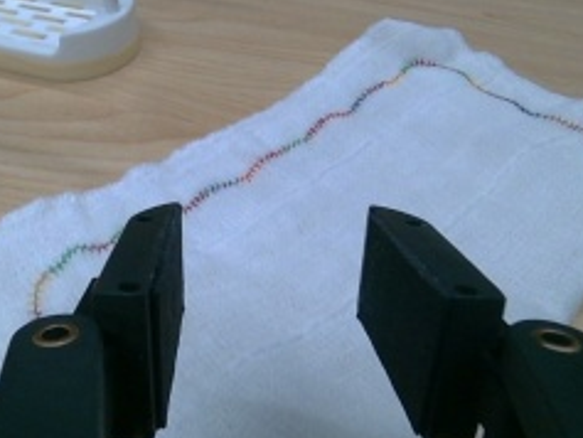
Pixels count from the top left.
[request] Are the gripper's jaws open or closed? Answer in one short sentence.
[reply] The gripper's jaws are open.
[request] How far does the surface at 576,343 lie from the point of view of this shot, in centimeters? Roughly is fine.
[reply] 7 cm
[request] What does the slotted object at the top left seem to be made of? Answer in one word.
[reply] Plastic
[request] The surface at 325,436 and the surface at 535,92: which is further from the camera?
[reply] the surface at 535,92
[request] What distance separates the cloth at 448,195 from the camera, in centimeters? Roughly is fine.
[reply] 21 cm
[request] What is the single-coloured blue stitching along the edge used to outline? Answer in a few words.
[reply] The stitching is multicoloured, not just blue.
